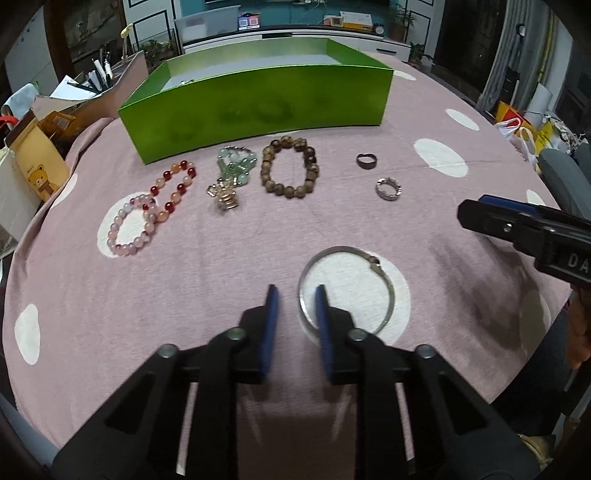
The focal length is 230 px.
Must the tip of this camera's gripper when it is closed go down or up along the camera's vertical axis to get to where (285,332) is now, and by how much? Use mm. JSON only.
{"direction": "down", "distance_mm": 20}

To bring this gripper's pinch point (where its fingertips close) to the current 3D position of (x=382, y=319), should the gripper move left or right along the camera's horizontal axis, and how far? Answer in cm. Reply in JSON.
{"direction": "right", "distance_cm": 5.2}

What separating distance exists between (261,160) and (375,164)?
10.3 centimetres

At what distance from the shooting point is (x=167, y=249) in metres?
0.146

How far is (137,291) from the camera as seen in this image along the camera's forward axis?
12.7 centimetres

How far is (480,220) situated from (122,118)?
296mm

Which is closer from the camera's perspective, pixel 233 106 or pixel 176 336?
pixel 176 336

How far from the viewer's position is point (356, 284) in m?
0.134

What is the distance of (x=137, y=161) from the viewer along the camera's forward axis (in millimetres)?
204

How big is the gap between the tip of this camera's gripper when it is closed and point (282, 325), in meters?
0.020

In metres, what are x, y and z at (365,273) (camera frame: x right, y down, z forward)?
(0.044, 0.025, 0.138)

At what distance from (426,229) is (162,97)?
0.248 metres

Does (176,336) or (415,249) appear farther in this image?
(415,249)

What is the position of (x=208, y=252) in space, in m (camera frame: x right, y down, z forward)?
(-0.059, 0.013, 0.145)

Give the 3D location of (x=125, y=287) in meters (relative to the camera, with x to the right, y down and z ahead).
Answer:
(-0.124, 0.039, 0.128)

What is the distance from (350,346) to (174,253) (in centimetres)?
13.0

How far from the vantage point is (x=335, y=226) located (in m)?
0.157

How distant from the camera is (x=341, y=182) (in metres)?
0.181

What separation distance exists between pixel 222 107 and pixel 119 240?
0.485 feet

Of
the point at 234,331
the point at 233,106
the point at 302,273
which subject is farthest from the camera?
the point at 233,106

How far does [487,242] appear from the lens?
14.9cm

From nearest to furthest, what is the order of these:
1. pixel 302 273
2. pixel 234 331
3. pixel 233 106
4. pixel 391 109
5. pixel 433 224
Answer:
pixel 234 331 → pixel 302 273 → pixel 433 224 → pixel 233 106 → pixel 391 109

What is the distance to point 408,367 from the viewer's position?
0.215ft

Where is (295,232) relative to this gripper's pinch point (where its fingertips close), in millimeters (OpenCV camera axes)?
(1, -36, 24)

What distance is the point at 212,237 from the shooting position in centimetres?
15.2

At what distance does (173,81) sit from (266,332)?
40.3cm

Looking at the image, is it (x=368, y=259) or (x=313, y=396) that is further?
(x=368, y=259)
